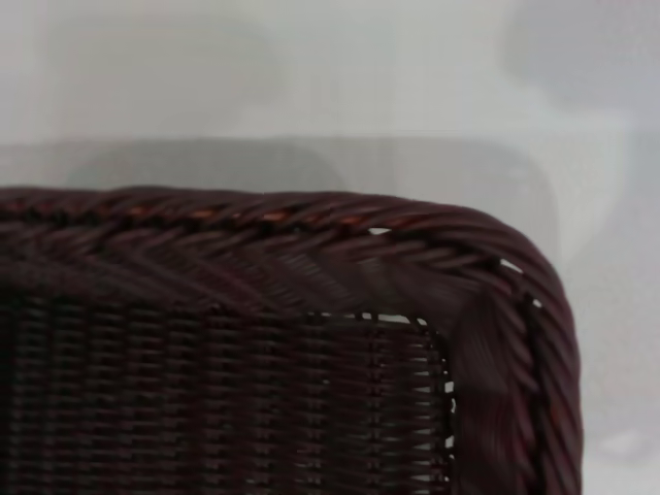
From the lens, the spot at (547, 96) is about 30.1 centimeters away.
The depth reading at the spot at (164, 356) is 28.2 centimeters.
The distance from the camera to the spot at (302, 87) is 31.6 centimeters.
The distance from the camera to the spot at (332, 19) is 31.7 centimeters.
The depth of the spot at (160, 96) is 32.5 centimeters.
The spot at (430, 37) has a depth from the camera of 30.9 centimeters.
